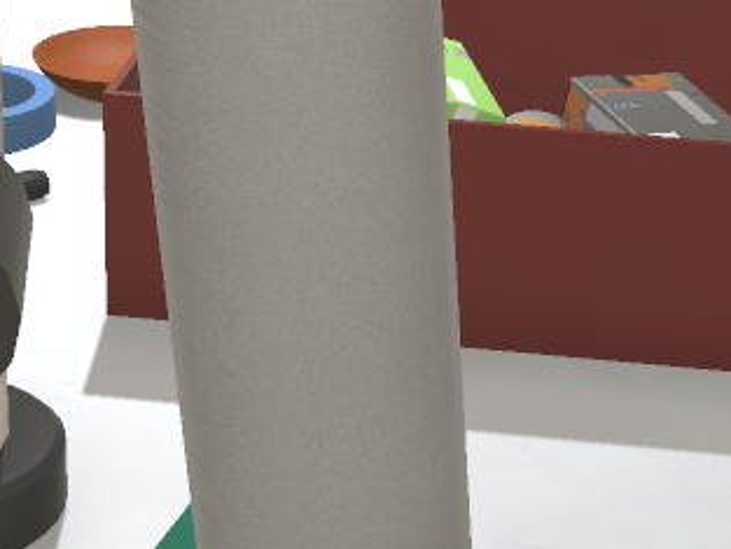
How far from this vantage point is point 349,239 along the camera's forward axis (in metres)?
0.46

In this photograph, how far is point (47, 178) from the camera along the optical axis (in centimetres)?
119.3

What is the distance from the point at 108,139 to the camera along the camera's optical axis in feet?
3.37

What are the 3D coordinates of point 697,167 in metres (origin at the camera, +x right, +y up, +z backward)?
(0.158, 0.051, -0.991)

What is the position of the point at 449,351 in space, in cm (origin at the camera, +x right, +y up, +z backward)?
(2.0, -1.8, -49.0)

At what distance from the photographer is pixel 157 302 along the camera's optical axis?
106.3 cm

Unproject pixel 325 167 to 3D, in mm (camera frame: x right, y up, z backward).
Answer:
(-8, 23, -446)

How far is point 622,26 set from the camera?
1273 millimetres

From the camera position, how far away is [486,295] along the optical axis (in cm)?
103.5

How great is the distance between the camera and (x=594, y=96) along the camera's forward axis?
1.13 metres

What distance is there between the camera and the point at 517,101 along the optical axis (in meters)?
1.30

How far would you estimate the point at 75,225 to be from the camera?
1168 mm
